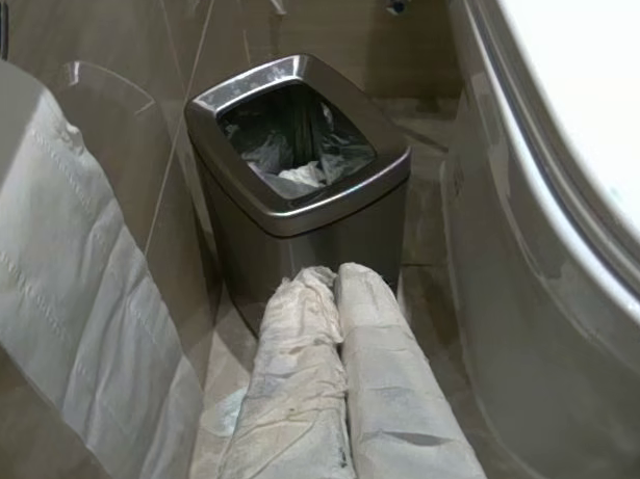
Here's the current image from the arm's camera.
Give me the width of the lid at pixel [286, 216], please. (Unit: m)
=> 0.19m
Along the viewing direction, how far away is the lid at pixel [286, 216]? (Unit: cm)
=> 64cm
